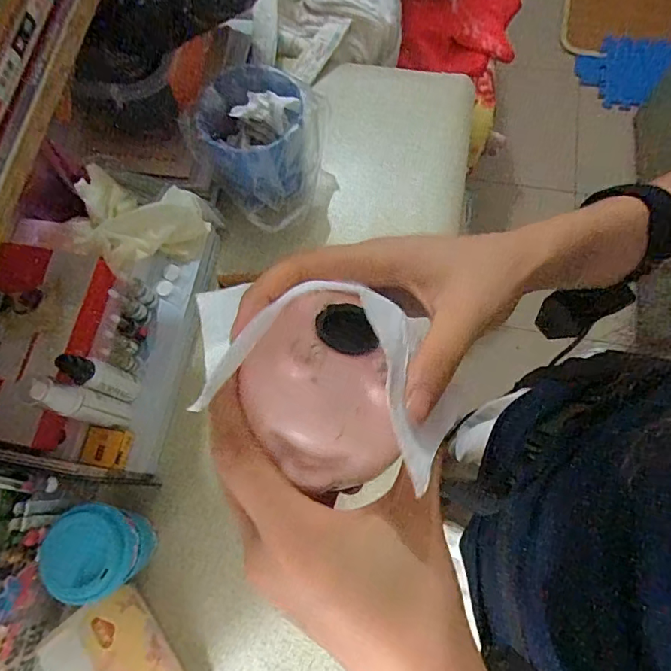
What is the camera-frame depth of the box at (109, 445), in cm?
52.7
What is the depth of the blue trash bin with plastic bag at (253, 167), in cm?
63.1
